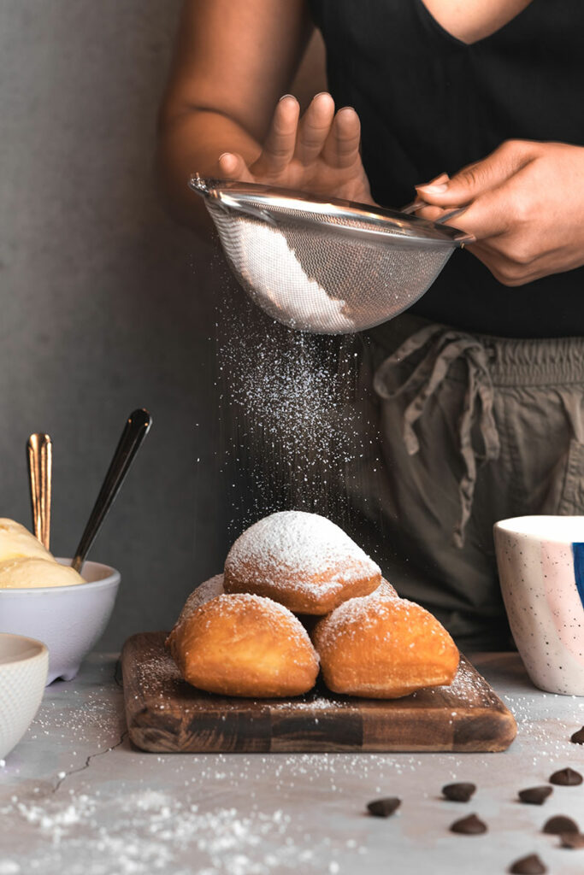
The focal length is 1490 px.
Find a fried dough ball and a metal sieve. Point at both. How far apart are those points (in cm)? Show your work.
Fried dough ball: at (299, 562), depth ~ 74.9 cm
Metal sieve: at (326, 254), depth ~ 78.0 cm
Gap in the image plane ~ 16.0 cm
Depth gap = 78.0 - 74.9 = 3.1 cm
Distance = sqrt(gap in the image plane**2 + depth gap**2) = sqrt(16.0**2 + 3.1**2) = 16.3 cm
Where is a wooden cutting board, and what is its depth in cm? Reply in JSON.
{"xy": [303, 716], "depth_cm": 69.3}
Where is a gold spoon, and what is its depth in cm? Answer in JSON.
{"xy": [40, 484], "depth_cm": 89.3}
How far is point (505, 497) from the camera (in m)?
0.970
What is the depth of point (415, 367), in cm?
97.0
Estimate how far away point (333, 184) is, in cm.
86.4
